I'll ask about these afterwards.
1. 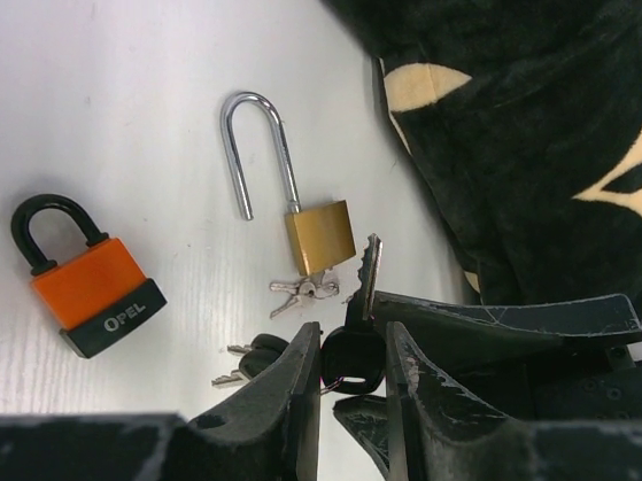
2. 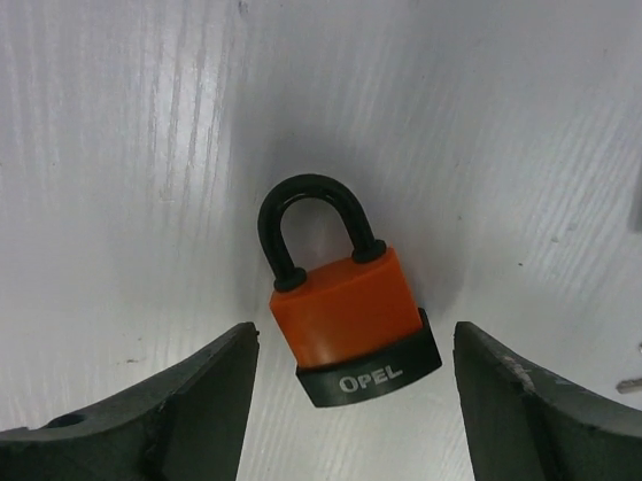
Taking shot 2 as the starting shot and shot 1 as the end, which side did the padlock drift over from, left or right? right
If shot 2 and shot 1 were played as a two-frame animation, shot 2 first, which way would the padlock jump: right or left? left
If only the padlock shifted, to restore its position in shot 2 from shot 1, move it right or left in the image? right
